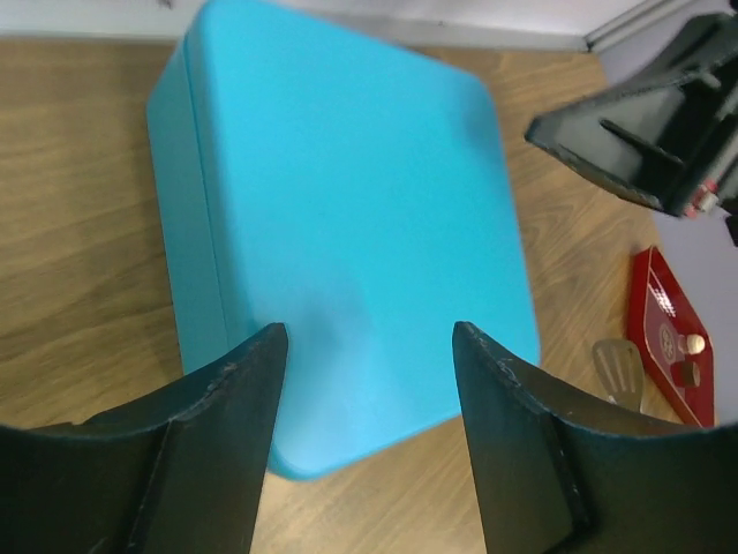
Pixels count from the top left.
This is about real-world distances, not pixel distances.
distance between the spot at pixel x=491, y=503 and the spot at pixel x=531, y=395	1.5 in.
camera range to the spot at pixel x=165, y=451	2.5 in.
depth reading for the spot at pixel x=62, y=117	7.2 in.
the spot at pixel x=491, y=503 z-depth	4.1 in.
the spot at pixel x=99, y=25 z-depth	8.6 in.
